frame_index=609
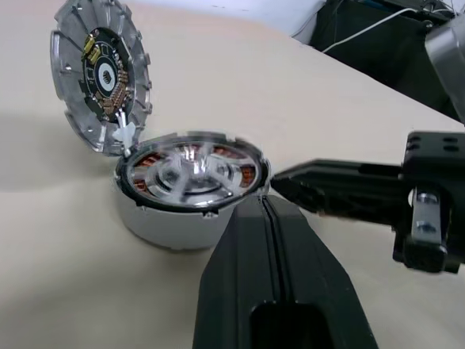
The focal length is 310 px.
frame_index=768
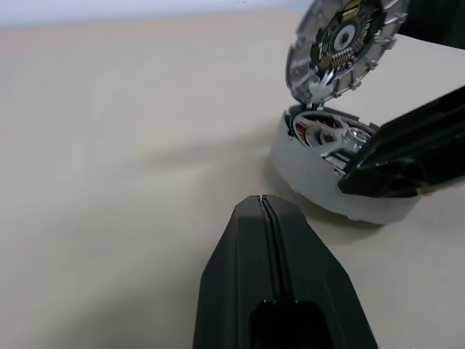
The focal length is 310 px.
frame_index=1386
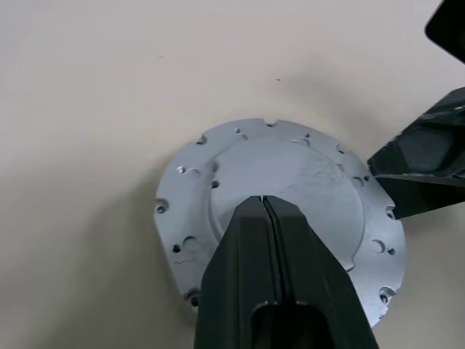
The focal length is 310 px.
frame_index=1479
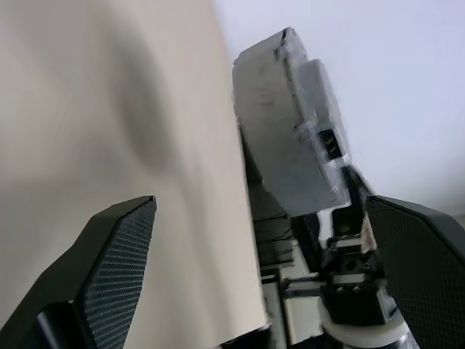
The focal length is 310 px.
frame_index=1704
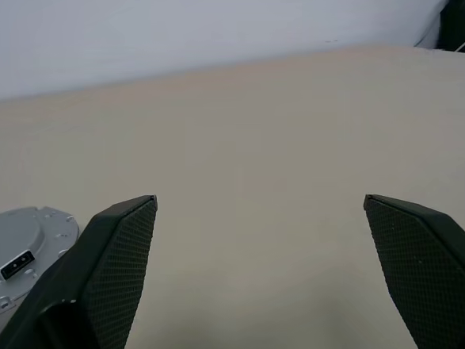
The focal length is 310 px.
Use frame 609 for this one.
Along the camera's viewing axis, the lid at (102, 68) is 0.180m out.
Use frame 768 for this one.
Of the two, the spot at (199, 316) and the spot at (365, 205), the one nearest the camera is the spot at (199, 316).
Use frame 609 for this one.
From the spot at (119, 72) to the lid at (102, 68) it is 0.014m.
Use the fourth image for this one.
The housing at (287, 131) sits 0.108m from the camera.
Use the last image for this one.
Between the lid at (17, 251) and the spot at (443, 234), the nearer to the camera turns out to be the spot at (443, 234).
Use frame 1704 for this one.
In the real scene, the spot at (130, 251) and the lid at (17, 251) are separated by 0.146m, point to point.
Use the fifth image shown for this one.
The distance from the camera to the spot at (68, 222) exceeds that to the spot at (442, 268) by 0.154m.
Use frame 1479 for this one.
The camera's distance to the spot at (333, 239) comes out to 0.203m.
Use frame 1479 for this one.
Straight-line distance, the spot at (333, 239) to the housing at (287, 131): 0.121m.
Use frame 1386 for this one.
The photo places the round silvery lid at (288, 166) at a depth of 0.120m.
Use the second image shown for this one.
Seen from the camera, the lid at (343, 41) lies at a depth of 0.176m.
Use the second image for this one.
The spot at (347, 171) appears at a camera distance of 0.151m.
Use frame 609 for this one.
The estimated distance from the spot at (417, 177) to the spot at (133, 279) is 0.140m.
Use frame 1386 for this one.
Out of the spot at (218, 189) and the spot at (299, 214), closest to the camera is the spot at (299, 214).
